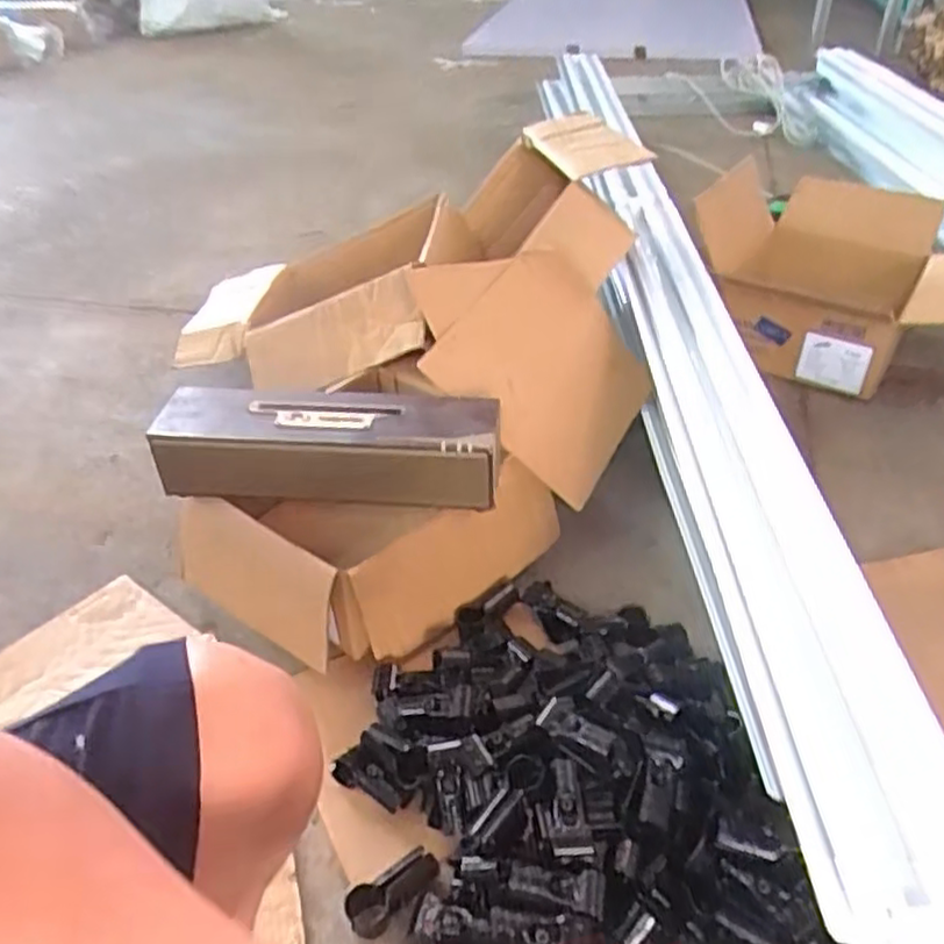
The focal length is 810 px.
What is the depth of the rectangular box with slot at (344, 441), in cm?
90.7
